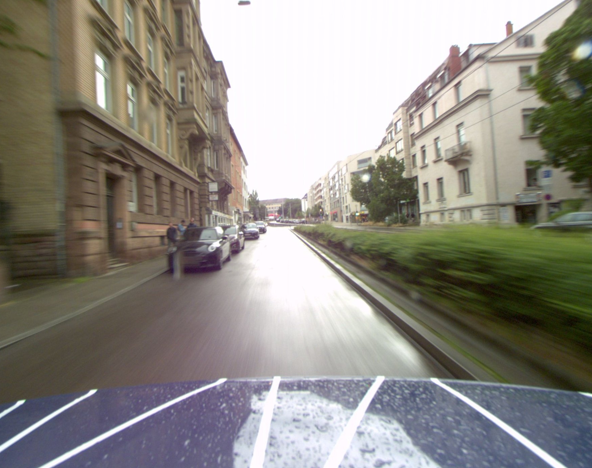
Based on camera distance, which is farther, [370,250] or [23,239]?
[23,239]

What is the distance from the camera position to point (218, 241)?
10.7 metres

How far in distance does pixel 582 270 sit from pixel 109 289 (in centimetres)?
888

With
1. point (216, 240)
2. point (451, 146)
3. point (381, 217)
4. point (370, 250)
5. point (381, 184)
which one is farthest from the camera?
point (381, 217)

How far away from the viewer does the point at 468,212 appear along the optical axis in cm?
2873

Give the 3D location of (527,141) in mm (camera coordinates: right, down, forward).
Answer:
(18682, -7543, 25870)

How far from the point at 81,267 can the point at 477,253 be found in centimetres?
938

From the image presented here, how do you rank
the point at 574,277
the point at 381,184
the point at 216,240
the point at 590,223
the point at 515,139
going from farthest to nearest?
the point at 381,184 → the point at 515,139 → the point at 590,223 → the point at 216,240 → the point at 574,277

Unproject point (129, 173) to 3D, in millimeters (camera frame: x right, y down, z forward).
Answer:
(-6425, -2315, 11317)

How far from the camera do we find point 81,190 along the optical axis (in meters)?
8.44

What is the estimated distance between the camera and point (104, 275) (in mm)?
9155

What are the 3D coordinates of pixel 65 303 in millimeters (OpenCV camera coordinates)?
(-5100, 1522, 6523)

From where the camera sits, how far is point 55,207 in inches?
329

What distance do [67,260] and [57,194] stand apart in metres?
1.92

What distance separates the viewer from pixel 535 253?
3595mm

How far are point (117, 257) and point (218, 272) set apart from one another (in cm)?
393

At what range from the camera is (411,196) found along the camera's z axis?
41854 mm

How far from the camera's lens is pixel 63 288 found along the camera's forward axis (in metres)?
7.83

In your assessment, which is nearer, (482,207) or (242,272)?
(242,272)

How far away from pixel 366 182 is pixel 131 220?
154 ft

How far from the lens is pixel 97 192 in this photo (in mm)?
9097

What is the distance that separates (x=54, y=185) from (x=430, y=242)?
384 inches

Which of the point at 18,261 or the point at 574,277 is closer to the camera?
the point at 574,277
